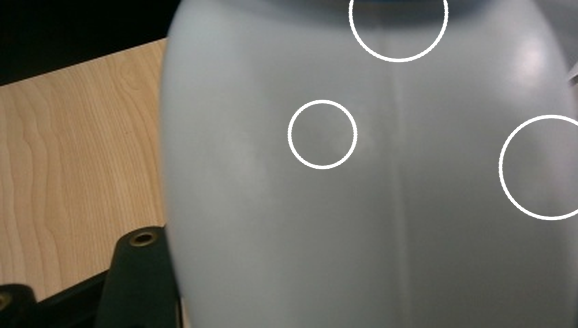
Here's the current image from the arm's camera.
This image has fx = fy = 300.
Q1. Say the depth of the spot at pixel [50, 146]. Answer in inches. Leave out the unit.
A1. 12.2

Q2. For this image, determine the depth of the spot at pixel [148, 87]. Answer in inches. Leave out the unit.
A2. 14.6

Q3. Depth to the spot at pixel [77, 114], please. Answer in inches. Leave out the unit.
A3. 13.5

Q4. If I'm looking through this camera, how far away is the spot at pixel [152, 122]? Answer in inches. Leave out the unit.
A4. 12.9

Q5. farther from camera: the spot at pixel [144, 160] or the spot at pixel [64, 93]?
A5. spot at pixel [64, 93]

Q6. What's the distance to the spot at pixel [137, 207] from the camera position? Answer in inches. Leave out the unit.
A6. 10.2

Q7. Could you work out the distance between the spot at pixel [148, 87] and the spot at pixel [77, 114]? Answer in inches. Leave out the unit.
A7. 3.3

